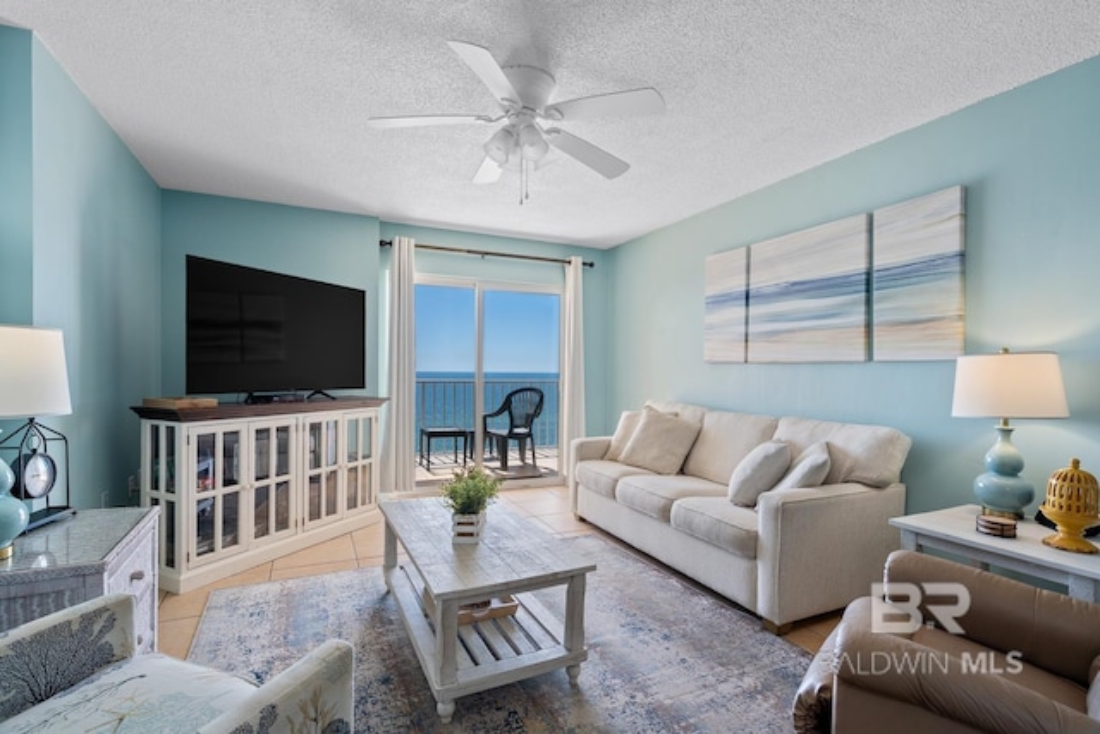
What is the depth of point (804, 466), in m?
2.56
